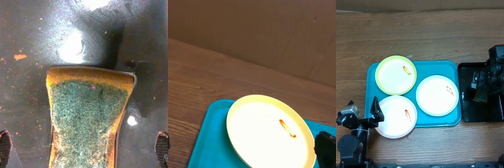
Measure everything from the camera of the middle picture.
fingers to the yellow-green plate at (269, 135) forward along the gripper's pointing direction:
0.16 m
required lateral move for the yellow-green plate at (269, 135):
right
